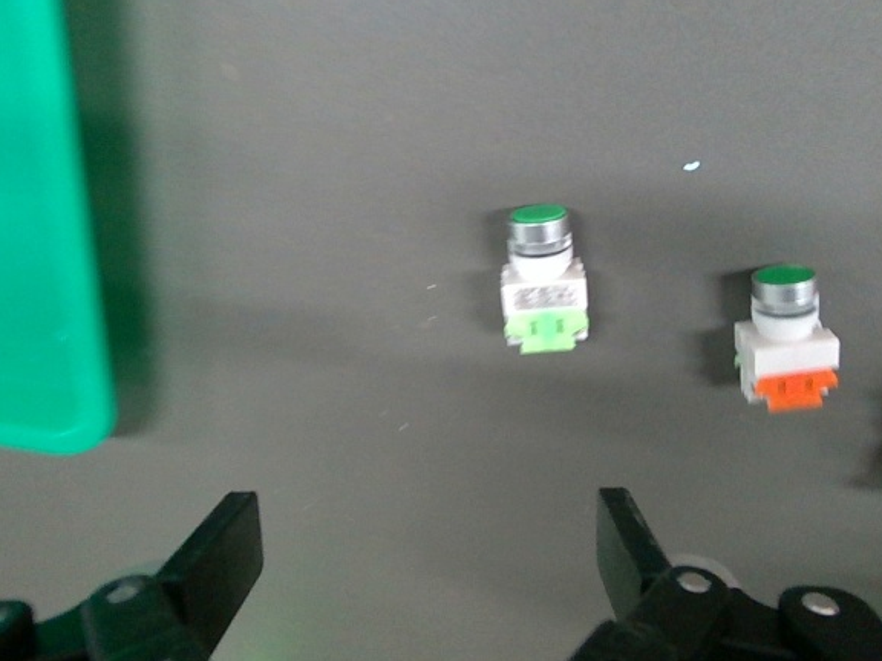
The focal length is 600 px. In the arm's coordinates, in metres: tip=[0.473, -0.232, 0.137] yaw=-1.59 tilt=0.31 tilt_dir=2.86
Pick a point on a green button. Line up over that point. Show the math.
Green button: pixel (544, 282)
Where the gripper would land: (471, 319)
Offset right in the image ≈ 0.034 m
Offset up in the image ≈ 0.030 m
Image right, in the arm's axes = (cos(yaw), sin(yaw)) = (cos(-1.59), sin(-1.59)) = (-0.019, -1.000)
Image up, in the arm's axes = (-sin(yaw), cos(yaw)) = (1.000, -0.019)
Move = offset right * image right + offset up * image up = 0.034 * (-0.019, -1.000) + 0.030 * (1.000, -0.019) = (0.029, -0.035) m
New position = tip + move = (0.473, -0.232) + (0.029, -0.035) = (0.502, -0.267) m
Distance to move = sqrt(0.029^2 + (-0.035)^2) = 0.045 m
Lined up to begin with (within 0.02 m)? 0.045 >= 0.02, so no
